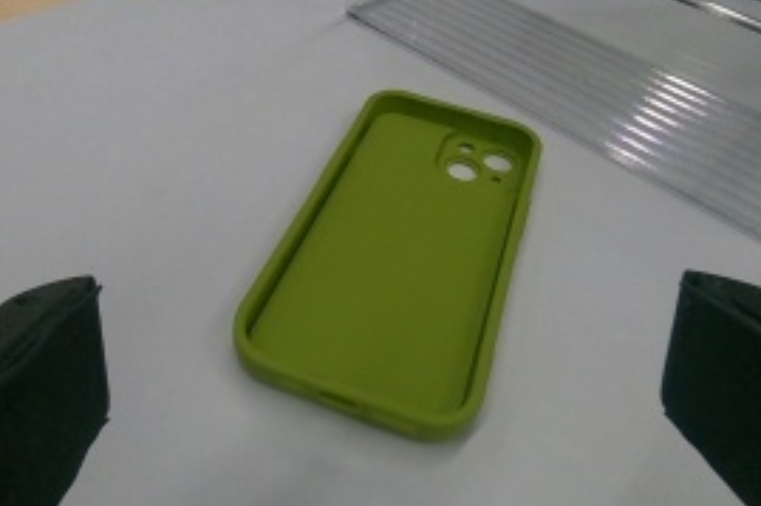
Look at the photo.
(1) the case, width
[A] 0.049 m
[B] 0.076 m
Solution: [B] 0.076 m
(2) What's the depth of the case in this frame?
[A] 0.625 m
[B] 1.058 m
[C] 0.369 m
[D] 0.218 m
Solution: [D] 0.218 m
